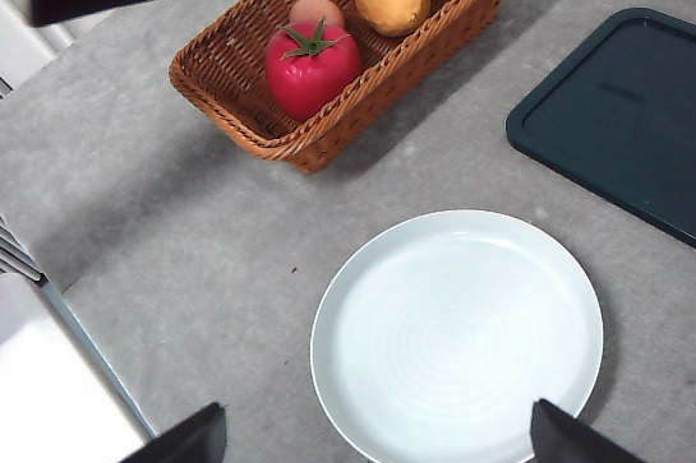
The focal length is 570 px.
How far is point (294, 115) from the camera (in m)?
0.501
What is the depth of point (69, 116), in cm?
63.2
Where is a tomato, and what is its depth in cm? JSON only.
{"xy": [313, 66], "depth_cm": 46.8}
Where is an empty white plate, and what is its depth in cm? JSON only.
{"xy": [457, 341], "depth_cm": 37.5}
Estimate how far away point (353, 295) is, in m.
0.409
